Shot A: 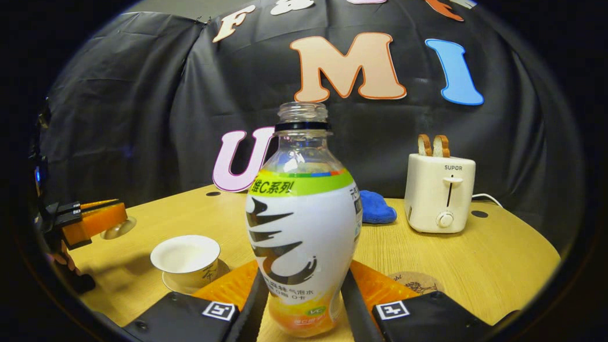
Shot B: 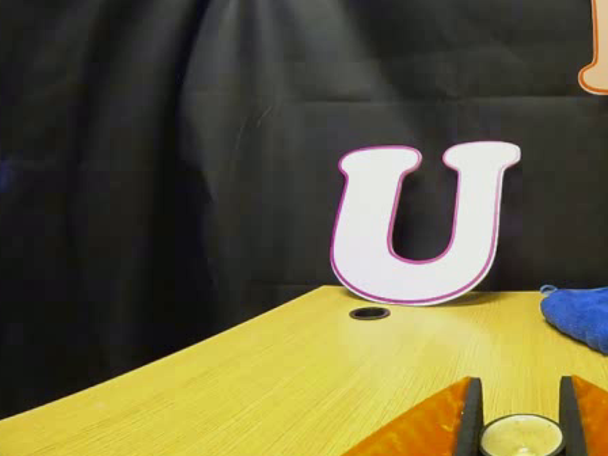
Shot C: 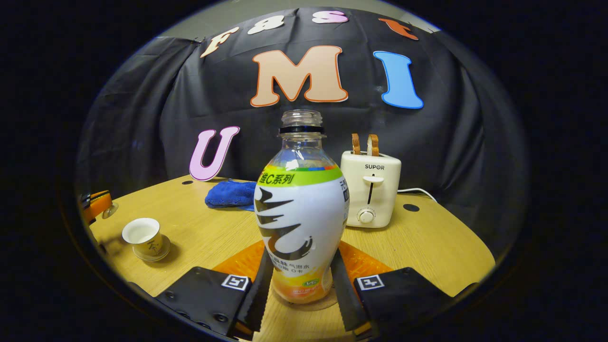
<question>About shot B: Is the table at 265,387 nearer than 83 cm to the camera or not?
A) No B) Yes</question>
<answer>B) Yes</answer>
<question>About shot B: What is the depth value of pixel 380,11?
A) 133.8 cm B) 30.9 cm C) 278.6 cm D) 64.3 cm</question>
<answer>D) 64.3 cm</answer>
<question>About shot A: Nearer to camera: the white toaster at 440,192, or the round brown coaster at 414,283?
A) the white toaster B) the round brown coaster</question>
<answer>B) the round brown coaster</answer>
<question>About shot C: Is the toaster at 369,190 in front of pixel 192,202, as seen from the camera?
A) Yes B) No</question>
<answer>A) Yes</answer>
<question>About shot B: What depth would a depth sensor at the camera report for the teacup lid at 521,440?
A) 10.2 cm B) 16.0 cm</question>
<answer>A) 10.2 cm</answer>
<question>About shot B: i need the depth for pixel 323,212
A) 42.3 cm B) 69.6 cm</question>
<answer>B) 69.6 cm</answer>
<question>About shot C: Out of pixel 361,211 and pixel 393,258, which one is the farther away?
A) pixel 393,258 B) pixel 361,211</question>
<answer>B) pixel 361,211</answer>
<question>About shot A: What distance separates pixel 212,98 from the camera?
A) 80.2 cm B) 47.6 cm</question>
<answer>A) 80.2 cm</answer>
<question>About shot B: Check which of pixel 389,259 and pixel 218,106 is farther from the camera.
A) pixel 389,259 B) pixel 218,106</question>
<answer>B) pixel 218,106</answer>
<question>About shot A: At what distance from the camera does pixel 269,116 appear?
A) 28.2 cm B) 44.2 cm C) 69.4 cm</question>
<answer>C) 69.4 cm</answer>
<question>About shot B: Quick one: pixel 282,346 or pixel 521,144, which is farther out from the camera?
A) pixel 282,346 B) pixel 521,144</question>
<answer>B) pixel 521,144</answer>
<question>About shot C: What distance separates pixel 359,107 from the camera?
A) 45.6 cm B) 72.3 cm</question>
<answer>A) 45.6 cm</answer>
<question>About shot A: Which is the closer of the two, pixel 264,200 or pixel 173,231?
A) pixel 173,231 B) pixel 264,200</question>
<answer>B) pixel 264,200</answer>
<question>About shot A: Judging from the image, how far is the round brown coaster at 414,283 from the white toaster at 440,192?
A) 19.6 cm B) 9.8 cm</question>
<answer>A) 19.6 cm</answer>
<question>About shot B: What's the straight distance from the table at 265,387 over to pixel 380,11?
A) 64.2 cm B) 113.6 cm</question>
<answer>A) 64.2 cm</answer>
